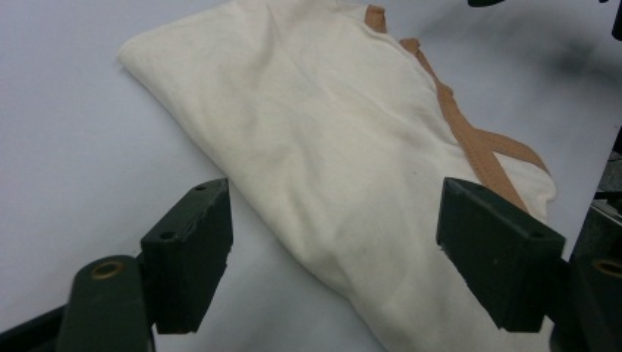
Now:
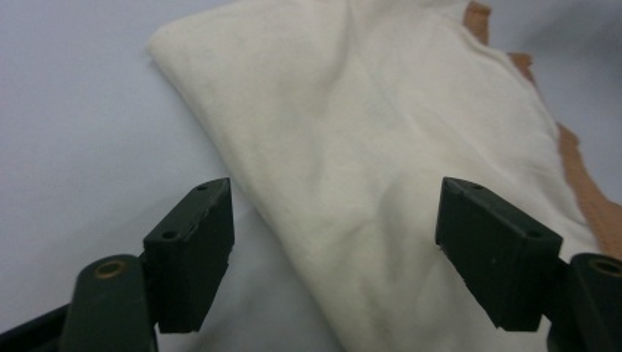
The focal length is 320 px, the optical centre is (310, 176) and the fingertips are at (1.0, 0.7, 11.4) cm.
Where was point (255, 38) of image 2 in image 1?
[201, 40]
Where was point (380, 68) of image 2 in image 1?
[301, 56]
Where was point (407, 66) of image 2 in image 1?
[322, 53]
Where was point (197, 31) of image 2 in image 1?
[156, 39]
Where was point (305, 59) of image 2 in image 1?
[240, 51]
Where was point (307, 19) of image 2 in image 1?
[240, 24]
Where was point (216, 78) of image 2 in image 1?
[172, 68]
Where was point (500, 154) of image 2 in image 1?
[393, 104]
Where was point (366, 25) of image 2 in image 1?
[287, 27]
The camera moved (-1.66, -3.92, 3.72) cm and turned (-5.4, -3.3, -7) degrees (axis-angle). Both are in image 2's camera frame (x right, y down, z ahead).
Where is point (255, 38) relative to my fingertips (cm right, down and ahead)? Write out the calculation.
In image 1: (201, 40)
Lens distortion: small
Corrected for the turn = (201, 40) rotated by (5.4, 3.3, 7) degrees = (236, -6)
Disparity in y = -6 - 38 = -44 px
Pixels from centre = -6 - 176 = -182 px
Depth = (focal length · move down - pixels from centre · move ahead) / disparity = (320 · (-3.92) - (-182) · 3.72) / (-44) = (-1254.4 - (-677.04)) / (-44) = -577.36 / (-44) = 13.1 cm
Right of the camera = (x - centre x) · depth / focal length = (255 - 310) · 13.1 / 320 = -2.3 cm
Down from the camera = (y - centre y) · depth / focal length = (38 - 176) · 13.1 / 320 = -5.6 cm
Offset = (right, down, depth) - fingertips = (-2.3, -5.6, 13.1) - (1.0, 0.7, 11.4) = (-3.3, -6.3, 1.7) cm
If I closed now, would that point be between the fingertips? no
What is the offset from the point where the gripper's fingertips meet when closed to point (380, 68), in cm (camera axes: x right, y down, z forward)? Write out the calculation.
In image 1: (301, 56)
Lens distortion: small
Corrected for the turn = (301, 56) rotated by (5.4, 3.3, 7) degrees = (337, 21)
Disparity in y = 21 - 68 = -47 px
Pixels from centre = 21 - 176 = -155 px
Depth = (focal length · move down - pixels from centre · move ahead) / disparity = (320 · (-3.92) - (-155) · 3.72) / (-47) = (-1254.4 - (-576.6)) / (-47) = -677.8 / (-47) = 14.4 cm
Right of the camera = (x - centre x) · depth / focal length = (380 - 310) · 14.4 / 320 = 3.1 cm
Down from the camera = (y - centre y) · depth / focal length = (68 - 176) · 14.4 / 320 = -4.9 cm
Offset = (right, down, depth) - fingertips = (3.1, -4.9, 14.4) - (1.0, 0.7, 11.4) = (2.1, -5.6, 3.0) cm
If I closed now, would that point be between the fingertips? no
